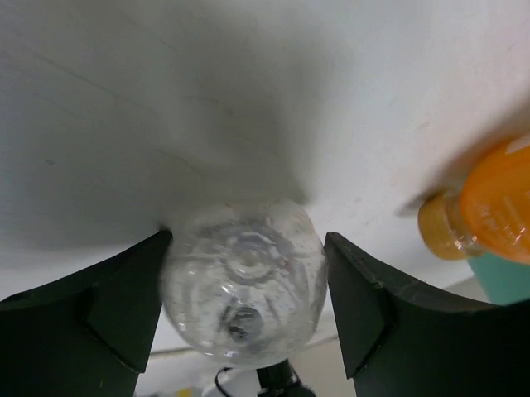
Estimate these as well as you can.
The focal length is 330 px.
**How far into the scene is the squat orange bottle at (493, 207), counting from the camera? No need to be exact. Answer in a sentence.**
The depth at the squat orange bottle at (493, 207) is 147 mm.

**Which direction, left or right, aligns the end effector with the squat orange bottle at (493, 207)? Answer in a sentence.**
Horizontally, the squat orange bottle at (493, 207) is offset from the gripper to the right.

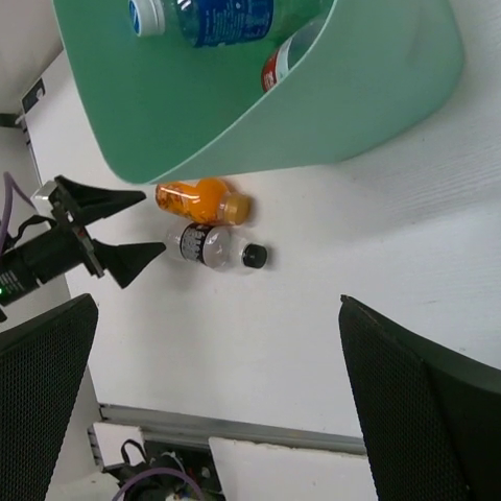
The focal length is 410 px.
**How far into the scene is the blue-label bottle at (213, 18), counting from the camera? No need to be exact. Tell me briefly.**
The depth at the blue-label bottle at (213, 18) is 328 mm.

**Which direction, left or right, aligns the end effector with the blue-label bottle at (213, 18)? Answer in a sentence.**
Horizontally, the blue-label bottle at (213, 18) is offset from the gripper to the left.

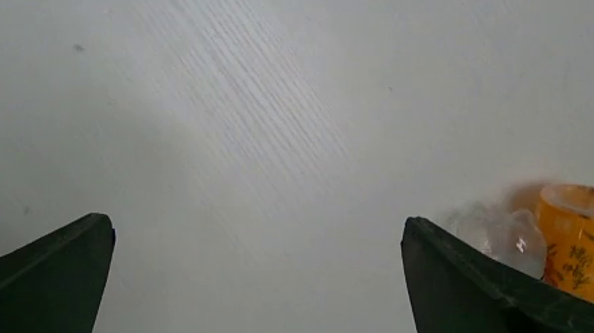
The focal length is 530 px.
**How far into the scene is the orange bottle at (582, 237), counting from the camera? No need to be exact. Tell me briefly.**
The depth at the orange bottle at (582, 237) is 382 mm.

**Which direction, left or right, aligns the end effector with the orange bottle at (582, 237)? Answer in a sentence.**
Horizontally, the orange bottle at (582, 237) is offset from the gripper to the right.

